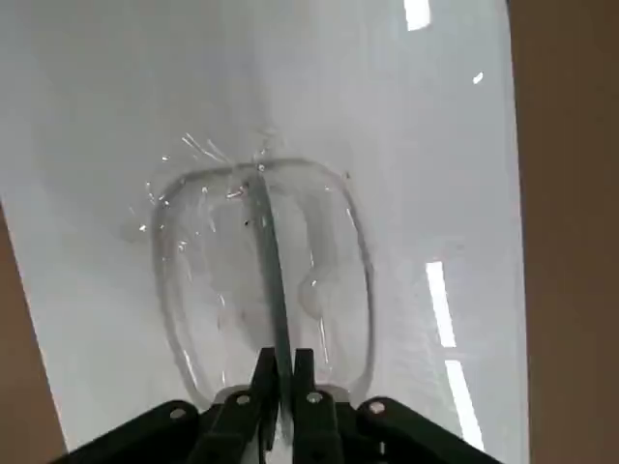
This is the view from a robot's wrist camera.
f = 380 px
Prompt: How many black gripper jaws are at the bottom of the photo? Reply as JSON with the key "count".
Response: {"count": 2}

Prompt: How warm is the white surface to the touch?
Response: Can't tell from the photo.

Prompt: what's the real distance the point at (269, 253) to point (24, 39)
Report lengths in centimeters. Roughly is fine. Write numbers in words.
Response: fifteen centimetres

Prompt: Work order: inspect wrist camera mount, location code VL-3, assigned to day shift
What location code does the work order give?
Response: The location code is VL-3.

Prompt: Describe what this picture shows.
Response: A black gripper holds a thin grey-green strip over a clear, shiny, rounded shape on a glossy white surface, with brown areas at both sides.

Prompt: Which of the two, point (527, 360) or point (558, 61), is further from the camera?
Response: point (527, 360)

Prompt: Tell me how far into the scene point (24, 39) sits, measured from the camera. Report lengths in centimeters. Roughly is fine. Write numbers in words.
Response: seventeen centimetres

